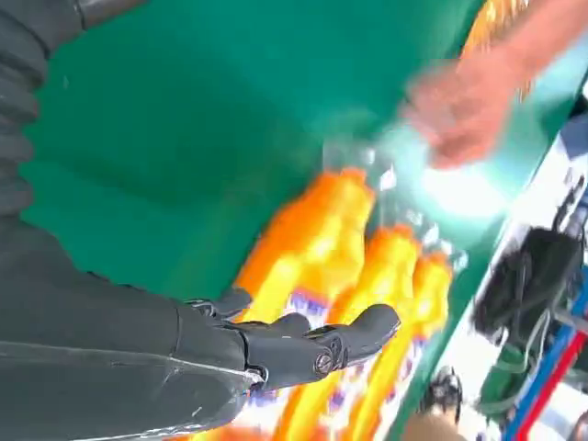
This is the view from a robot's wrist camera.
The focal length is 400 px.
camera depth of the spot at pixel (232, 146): 27.2 cm.
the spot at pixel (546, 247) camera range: 88.8 cm.
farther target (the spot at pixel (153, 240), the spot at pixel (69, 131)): The spot at pixel (153, 240).
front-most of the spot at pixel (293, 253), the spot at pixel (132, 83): The spot at pixel (132, 83).
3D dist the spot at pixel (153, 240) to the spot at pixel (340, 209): 12.9 cm.
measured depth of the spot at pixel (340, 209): 28.7 cm.
